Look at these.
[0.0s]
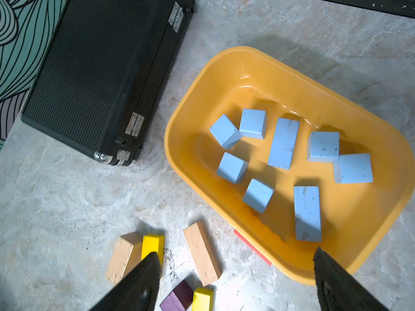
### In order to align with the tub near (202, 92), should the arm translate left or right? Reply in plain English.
Pretty sure it's left.

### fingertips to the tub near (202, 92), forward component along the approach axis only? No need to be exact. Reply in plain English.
Looks like 19 cm.

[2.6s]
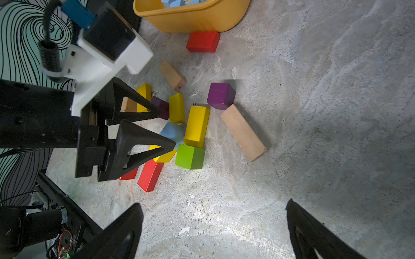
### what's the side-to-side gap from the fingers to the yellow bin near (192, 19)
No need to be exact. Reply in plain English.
Probably 3 cm to the left.

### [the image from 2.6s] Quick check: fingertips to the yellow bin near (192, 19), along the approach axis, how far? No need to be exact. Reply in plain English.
It's 23 cm.

